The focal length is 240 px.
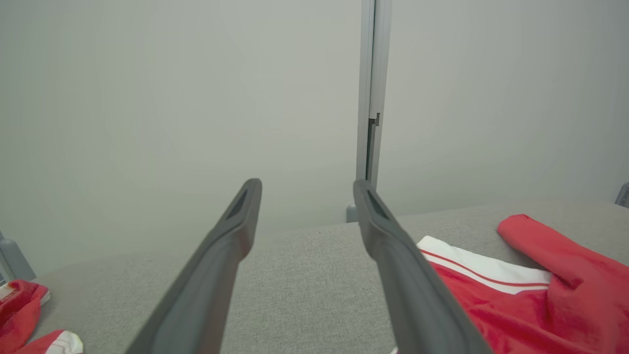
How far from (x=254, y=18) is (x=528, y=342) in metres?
0.638

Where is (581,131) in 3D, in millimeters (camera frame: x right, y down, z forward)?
(861, -132, 736)

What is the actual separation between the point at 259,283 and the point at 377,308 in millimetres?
141

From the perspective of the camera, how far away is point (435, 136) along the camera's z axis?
2.195 feet

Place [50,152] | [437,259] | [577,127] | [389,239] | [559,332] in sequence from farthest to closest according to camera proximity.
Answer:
[577,127]
[50,152]
[437,259]
[559,332]
[389,239]

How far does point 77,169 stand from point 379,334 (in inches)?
28.74

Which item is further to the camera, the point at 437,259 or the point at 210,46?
the point at 210,46

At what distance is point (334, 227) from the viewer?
41.9 cm

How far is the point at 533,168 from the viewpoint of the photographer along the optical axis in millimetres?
764

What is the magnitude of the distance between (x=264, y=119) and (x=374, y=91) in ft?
0.922

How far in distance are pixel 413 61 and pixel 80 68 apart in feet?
2.437

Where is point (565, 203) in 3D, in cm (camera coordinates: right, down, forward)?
(49.3, 6.3, 45.3)

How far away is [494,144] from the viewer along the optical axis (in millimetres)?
705

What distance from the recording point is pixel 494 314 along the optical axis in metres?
0.207

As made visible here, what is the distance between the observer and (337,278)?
29.5cm

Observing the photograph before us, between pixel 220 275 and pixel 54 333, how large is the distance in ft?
1.074

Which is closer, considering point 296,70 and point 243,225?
point 243,225

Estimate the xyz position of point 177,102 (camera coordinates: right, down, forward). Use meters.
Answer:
(-0.310, -0.157, 0.539)

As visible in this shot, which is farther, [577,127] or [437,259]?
[577,127]

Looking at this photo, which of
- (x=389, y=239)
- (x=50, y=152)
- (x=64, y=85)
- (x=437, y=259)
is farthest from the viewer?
(x=50, y=152)

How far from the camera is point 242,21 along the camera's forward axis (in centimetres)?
50.2

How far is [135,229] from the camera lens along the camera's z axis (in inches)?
25.08

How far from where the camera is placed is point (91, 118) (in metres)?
0.521
